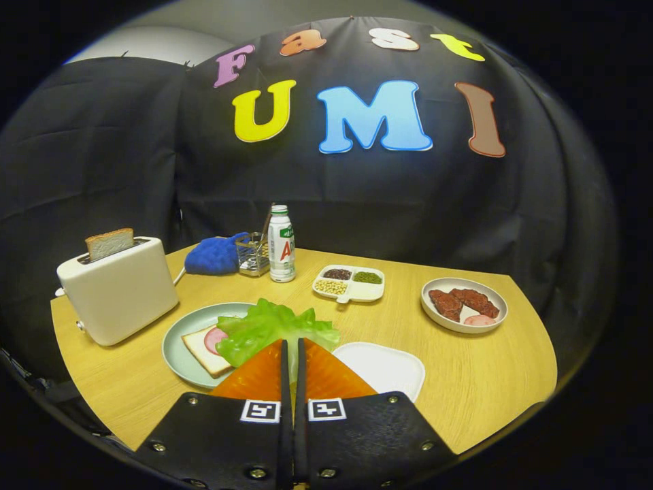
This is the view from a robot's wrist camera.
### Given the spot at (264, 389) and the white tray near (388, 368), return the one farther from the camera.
The white tray near (388, 368).

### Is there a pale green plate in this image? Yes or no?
Yes.

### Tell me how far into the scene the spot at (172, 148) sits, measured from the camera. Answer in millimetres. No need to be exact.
870 millimetres.

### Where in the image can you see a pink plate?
Not found.

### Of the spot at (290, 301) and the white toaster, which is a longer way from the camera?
The spot at (290, 301).

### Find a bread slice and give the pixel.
(109, 243)

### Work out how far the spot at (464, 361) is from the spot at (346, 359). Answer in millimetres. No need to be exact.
199 millimetres.

